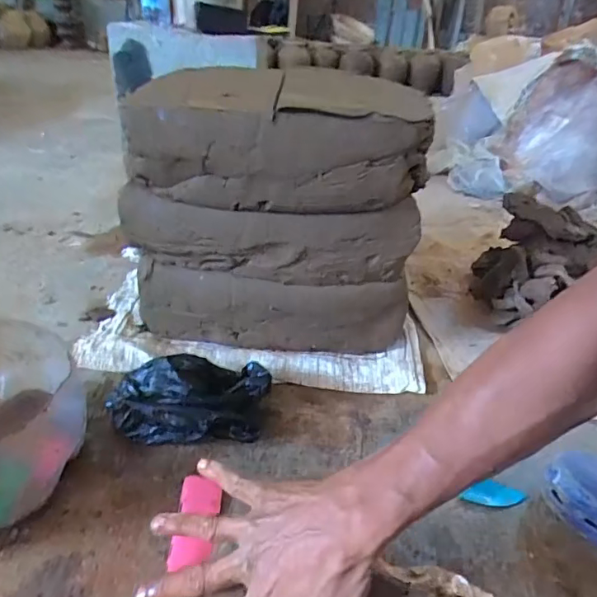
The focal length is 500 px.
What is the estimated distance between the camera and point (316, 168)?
23.58 inches

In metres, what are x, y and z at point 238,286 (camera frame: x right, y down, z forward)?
(-0.085, -0.017, 0.707)

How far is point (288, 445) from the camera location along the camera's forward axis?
62.3cm

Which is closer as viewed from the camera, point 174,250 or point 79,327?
point 174,250

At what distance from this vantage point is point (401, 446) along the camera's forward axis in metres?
0.34

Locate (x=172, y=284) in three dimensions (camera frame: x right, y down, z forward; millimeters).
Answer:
(-184, -21, 727)

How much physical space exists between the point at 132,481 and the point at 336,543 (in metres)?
0.33

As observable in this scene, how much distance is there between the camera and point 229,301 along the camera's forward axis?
71.3cm

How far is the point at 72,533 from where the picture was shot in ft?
1.65

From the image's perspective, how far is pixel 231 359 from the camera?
29.74 inches

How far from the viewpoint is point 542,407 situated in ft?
1.06

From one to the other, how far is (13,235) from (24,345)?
58.5 cm

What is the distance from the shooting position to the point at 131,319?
84.0 cm

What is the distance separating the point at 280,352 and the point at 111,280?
1.369 feet

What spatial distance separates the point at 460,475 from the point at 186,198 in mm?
487

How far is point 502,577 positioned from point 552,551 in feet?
0.24

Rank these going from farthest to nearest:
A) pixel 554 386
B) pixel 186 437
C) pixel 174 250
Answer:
pixel 174 250
pixel 186 437
pixel 554 386

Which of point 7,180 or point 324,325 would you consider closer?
point 324,325

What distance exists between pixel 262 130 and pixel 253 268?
0.19 m

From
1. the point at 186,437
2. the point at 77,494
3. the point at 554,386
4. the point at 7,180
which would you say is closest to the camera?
the point at 554,386

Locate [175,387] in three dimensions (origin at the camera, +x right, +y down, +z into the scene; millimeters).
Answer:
(-154, 112, 621)

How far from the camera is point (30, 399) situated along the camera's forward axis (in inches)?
25.27
